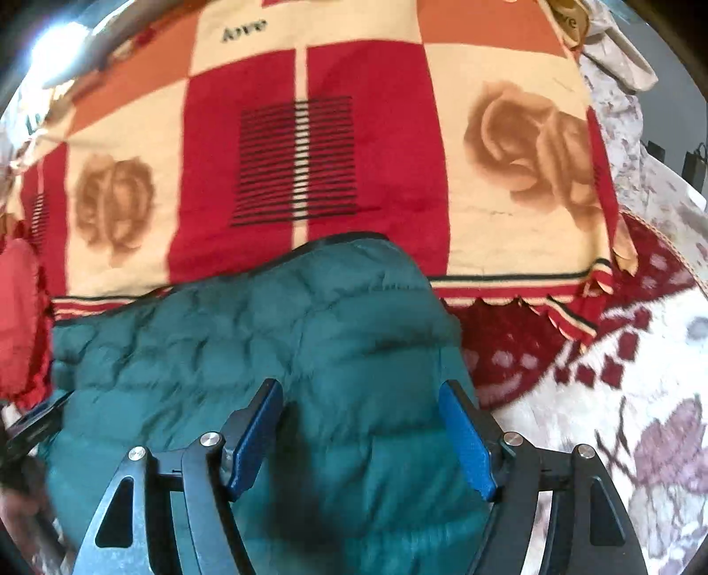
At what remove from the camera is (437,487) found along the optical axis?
0.089 m

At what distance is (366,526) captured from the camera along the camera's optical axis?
8.0 cm

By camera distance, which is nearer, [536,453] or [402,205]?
[536,453]

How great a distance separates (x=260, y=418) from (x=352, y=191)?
20.9 centimetres

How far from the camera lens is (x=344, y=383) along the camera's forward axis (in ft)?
0.383

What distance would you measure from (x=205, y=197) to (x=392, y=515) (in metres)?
0.297

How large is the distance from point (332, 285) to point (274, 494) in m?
0.112

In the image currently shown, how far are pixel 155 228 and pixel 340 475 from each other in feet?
1.000

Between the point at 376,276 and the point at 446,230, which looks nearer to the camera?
the point at 376,276

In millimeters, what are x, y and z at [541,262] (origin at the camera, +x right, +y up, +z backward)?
(178, 50, -217)

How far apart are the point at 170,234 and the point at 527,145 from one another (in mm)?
383

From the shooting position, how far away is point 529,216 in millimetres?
215

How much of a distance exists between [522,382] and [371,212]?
0.198 meters

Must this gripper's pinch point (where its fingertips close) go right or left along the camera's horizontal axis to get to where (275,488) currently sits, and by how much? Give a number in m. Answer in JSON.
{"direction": "left", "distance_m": 0.034}

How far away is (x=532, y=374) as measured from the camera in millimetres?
197

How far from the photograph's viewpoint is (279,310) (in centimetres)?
15.6

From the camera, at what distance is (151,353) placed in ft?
0.482

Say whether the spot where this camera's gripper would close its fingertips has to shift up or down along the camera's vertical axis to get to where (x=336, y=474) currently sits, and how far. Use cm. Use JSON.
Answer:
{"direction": "down", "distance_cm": 2.7}

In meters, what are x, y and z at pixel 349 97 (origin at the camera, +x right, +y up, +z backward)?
(-0.007, 0.213, -0.208)

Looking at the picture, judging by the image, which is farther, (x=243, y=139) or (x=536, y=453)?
(x=243, y=139)

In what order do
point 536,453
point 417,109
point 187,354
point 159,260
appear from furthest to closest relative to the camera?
point 159,260, point 417,109, point 187,354, point 536,453

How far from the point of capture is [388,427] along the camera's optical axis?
0.349ft

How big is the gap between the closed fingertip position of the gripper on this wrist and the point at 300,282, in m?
0.074

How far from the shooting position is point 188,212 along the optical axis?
233 millimetres

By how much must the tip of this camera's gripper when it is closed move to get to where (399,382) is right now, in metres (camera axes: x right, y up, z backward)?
(0.018, 0.006, 0.012)

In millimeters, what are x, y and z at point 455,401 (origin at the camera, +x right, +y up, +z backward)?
(37, -33, -95)

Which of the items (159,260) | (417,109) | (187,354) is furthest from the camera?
(159,260)
